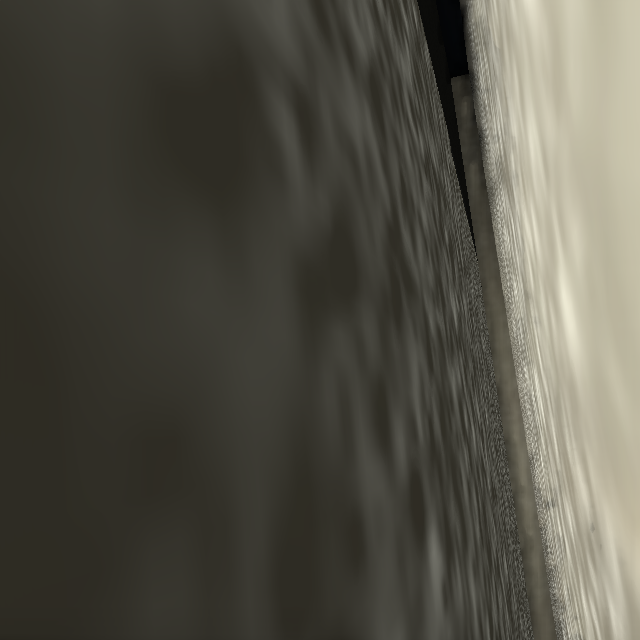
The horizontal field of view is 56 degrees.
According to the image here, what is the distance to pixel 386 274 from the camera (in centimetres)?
39.0

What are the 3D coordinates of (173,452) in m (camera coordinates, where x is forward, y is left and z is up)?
(0.120, 0.029, -0.026)

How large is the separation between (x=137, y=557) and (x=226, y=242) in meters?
0.083

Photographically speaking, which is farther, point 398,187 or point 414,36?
point 414,36

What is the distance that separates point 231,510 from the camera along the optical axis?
0.458 ft

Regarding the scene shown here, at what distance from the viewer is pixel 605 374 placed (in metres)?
0.224

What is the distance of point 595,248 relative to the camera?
204 mm

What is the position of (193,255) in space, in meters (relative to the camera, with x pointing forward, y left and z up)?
(0.140, 0.030, 0.015)

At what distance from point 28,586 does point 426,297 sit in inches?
21.04

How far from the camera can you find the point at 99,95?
0.373 feet

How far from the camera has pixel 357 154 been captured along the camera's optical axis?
0.355 metres

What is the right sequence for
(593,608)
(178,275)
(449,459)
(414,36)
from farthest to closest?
(414,36), (449,459), (593,608), (178,275)

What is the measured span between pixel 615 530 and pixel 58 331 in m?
0.255

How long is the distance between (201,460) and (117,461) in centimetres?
2.9

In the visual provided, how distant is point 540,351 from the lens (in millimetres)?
611

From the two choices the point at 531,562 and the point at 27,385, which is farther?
the point at 531,562

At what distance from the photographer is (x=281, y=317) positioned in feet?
0.625

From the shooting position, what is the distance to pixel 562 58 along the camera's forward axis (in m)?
0.212

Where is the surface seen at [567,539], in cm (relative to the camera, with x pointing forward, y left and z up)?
(64.4, -26.6, -23.6)

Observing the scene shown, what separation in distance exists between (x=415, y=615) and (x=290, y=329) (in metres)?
0.207

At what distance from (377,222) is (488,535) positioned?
71.0 centimetres

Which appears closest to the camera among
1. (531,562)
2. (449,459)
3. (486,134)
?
(449,459)

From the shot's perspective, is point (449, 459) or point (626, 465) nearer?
point (626, 465)
